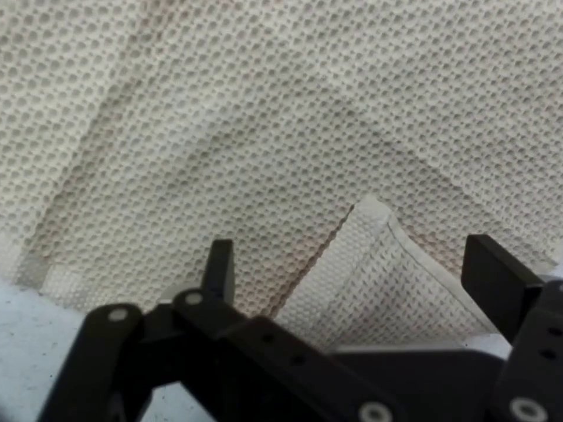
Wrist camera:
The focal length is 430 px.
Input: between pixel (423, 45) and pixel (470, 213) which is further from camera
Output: pixel (470, 213)
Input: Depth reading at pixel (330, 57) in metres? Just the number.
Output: 0.182
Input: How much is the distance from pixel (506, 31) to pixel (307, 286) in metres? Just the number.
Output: 0.142
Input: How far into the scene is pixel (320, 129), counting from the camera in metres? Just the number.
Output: 0.191
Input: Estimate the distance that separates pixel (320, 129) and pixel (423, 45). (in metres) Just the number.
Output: 0.056
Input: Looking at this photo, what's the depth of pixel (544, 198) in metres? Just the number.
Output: 0.218
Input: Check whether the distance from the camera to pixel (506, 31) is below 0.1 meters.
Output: No
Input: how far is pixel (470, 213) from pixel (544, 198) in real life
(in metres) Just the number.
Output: 0.038
